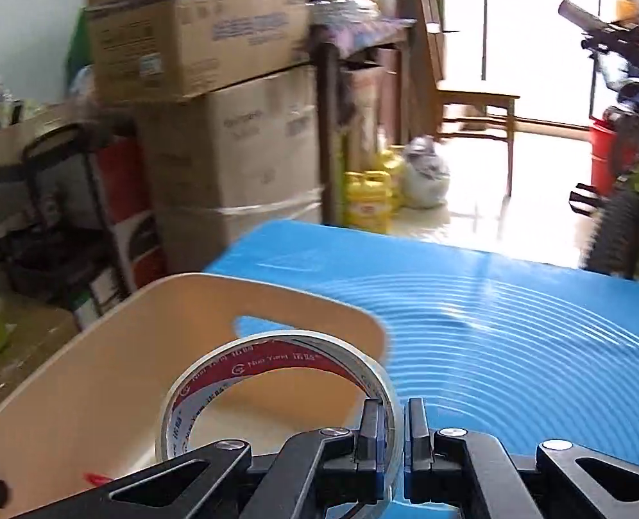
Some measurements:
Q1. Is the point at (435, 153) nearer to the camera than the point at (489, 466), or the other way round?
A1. The point at (489, 466) is the nearer one.

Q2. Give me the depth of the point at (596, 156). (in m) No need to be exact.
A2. I'd estimate 1.9m.

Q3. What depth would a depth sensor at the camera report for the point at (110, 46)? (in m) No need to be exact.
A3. I'd say 0.9m.

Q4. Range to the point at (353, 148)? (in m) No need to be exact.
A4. 1.6m.

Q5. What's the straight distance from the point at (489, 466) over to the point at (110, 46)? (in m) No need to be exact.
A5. They're about 1.0m apart.

